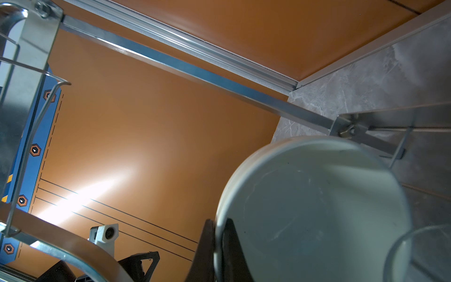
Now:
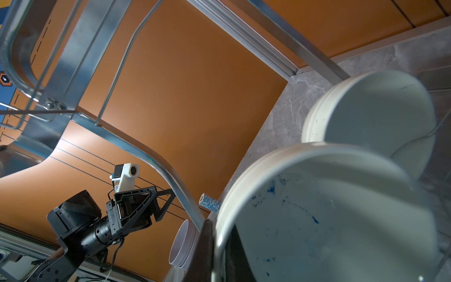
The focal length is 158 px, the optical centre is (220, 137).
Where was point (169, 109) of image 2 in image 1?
[170, 151]
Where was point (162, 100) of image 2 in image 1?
[162, 144]
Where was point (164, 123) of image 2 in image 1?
[166, 165]
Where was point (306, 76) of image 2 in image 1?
[303, 92]
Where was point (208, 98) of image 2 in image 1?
[206, 132]
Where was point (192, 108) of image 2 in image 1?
[192, 145]
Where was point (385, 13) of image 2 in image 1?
[371, 9]
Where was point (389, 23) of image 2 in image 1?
[381, 17]
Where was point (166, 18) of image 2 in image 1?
[155, 68]
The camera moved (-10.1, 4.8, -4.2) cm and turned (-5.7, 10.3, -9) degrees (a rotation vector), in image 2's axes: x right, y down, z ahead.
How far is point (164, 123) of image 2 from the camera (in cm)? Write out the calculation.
In image 1: (166, 165)
Lens distortion: small
With the camera's turn undone = (166, 165) rotated by (5.7, -10.3, 9) degrees = (130, 139)
Disparity in x = 130 - 164 = -34 px
Pixels from centre = 130 - 220 = -90 px
Depth = (focal length * move right - pixels from centre * move ahead) / disparity = (158 * (-10.1) - (-90) * (-4.2)) / (-34) = (-1595.8 - 378) / (-34) = -1973.8 / (-34) = 58.1 cm
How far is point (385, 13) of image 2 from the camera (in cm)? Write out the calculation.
In image 1: (371, 9)
Lens distortion: small, but non-square pixels can throw off triangulation
Estimated depth: about 28.2 cm
